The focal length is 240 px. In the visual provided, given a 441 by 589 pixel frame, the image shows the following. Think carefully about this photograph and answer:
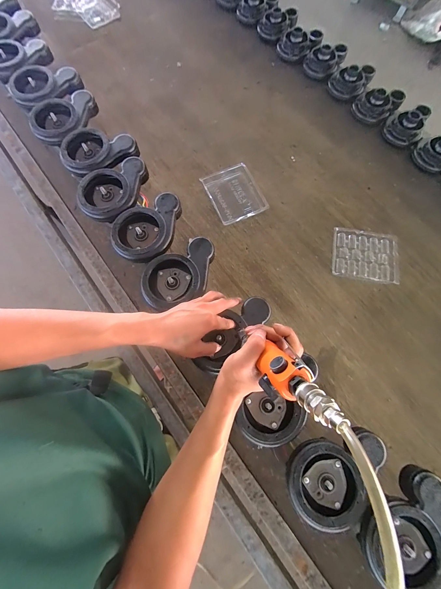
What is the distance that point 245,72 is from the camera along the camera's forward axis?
0.903 metres

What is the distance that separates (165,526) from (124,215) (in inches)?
20.12

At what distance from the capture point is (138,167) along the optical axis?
21.27 inches

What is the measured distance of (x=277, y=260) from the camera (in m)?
0.680

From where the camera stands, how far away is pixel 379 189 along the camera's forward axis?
2.502 feet

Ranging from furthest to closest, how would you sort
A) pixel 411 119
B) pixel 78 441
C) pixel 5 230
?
1. pixel 5 230
2. pixel 411 119
3. pixel 78 441

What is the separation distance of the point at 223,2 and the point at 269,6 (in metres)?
0.214

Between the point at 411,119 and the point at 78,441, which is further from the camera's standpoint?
the point at 411,119

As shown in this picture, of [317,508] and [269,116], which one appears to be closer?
[317,508]

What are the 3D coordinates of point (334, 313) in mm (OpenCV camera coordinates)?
(306, 51, 645)

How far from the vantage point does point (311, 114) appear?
0.827 metres

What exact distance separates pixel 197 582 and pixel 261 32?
8.032ft

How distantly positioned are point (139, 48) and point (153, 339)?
1.148 meters

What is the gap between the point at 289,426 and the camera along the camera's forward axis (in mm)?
397

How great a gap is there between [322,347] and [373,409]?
0.183 meters

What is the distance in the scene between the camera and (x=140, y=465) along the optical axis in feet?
1.199

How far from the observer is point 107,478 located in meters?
0.304

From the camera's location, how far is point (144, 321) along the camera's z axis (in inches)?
13.66

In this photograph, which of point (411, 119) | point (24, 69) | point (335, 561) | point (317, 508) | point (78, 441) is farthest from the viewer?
point (411, 119)

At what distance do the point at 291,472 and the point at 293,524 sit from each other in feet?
0.840

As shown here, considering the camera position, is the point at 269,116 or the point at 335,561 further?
the point at 269,116

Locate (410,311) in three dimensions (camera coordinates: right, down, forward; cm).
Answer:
(51.2, 4.6, 65.0)

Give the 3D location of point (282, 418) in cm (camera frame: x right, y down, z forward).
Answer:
(10.4, 20.8, 40.4)
